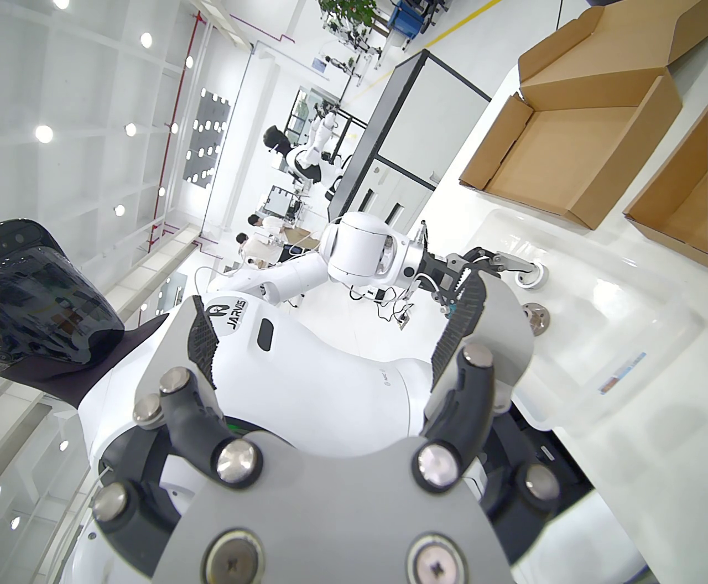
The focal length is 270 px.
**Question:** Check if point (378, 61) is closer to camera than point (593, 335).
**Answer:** Nope.

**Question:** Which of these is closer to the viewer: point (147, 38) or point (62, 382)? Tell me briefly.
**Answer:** Point (62, 382), I think.

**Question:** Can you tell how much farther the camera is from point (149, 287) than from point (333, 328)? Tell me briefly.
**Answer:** by 2.41 metres

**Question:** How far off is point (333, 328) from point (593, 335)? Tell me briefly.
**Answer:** Roughly 3.05 metres in a straight line.

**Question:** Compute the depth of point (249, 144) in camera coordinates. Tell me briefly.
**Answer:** It's about 5.52 metres away.

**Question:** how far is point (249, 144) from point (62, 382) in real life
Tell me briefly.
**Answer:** 6.21 metres or so.

